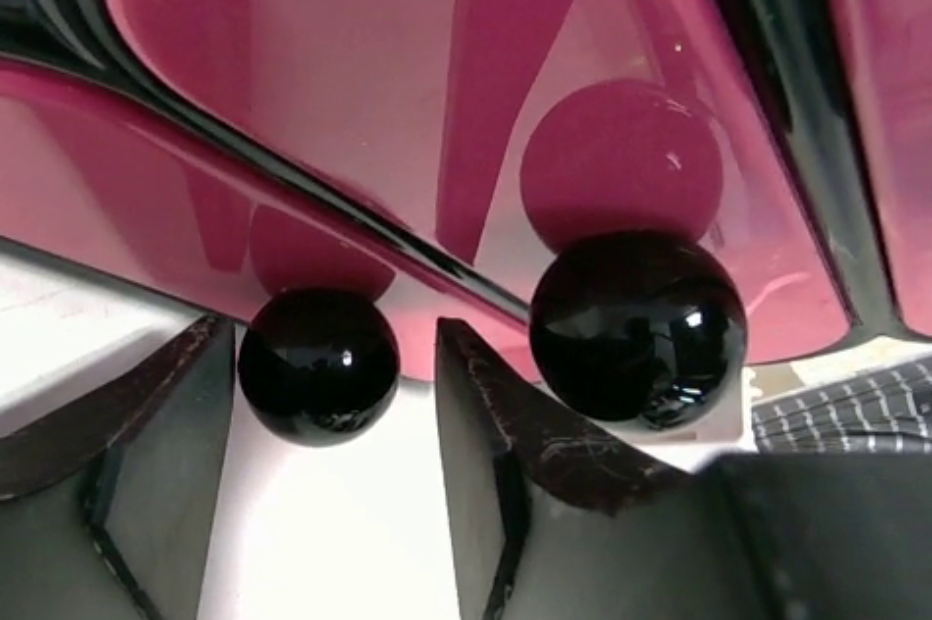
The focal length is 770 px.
Determine the physical width of the knob located at 638,316.
Answer: approx. 2.9 cm
